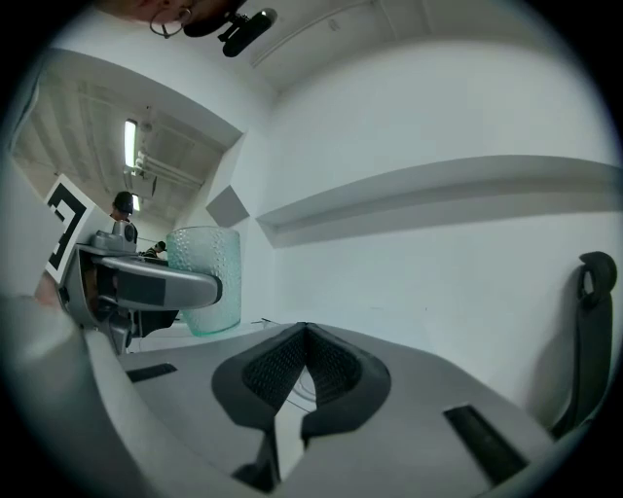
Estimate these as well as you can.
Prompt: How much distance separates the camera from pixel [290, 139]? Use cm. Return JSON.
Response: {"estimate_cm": 75.3}

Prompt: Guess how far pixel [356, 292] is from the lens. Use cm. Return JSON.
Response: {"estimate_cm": 54.2}

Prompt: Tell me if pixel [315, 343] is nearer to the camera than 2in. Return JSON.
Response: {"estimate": false}

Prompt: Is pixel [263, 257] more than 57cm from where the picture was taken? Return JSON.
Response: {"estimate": true}

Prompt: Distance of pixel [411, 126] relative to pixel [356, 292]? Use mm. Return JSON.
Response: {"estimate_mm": 653}

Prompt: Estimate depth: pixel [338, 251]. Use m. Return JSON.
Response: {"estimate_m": 0.624}

